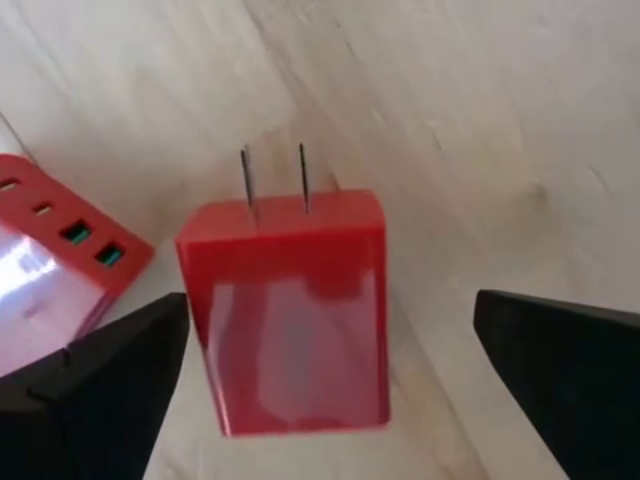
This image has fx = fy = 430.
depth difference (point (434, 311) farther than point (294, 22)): 3 cm
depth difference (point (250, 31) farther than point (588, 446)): 2 cm
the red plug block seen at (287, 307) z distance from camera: 9 cm
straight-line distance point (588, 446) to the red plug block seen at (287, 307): 6 cm
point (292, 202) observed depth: 11 cm
